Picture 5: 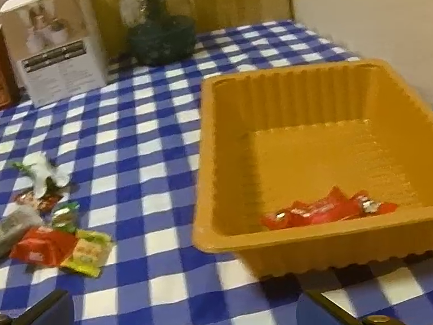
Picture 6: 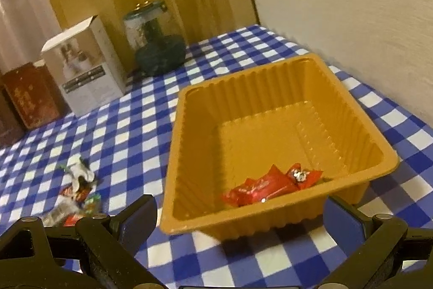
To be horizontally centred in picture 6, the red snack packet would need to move left.
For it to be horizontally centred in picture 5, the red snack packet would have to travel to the right.
